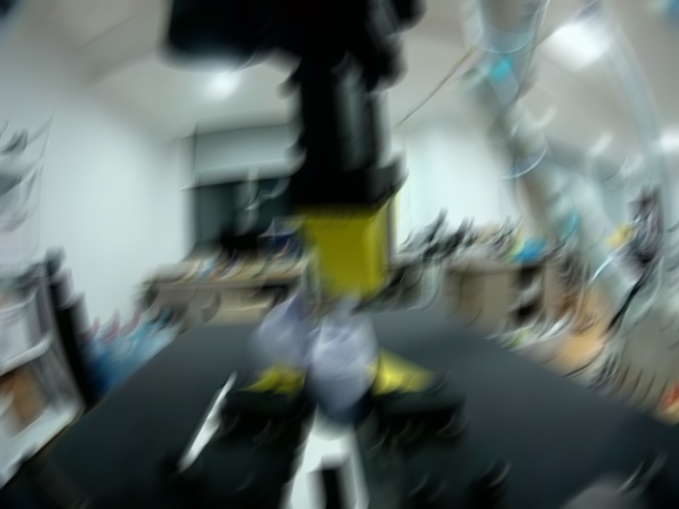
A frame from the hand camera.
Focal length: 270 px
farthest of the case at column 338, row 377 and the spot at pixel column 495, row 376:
The spot at pixel column 495, row 376
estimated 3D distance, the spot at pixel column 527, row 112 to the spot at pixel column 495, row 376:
335 cm
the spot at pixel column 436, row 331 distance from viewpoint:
50 cm
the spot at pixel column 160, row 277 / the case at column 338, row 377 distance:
261 cm
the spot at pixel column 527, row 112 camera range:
222 cm
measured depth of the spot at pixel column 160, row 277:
208 cm
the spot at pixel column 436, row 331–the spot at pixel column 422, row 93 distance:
264 cm
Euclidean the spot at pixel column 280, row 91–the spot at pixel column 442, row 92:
163 cm
